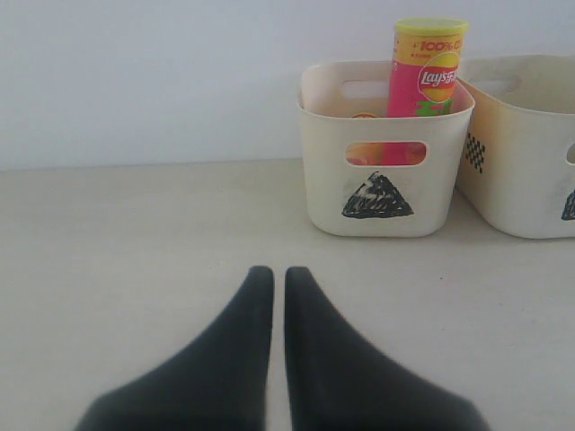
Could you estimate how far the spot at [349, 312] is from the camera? 38.8 centimeters.
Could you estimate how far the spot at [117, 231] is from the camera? 53.6 centimeters.
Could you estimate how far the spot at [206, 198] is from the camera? 59.3 centimeters.
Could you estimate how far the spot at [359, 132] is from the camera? 40.9 centimeters.
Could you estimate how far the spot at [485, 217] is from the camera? 49.5 centimeters.
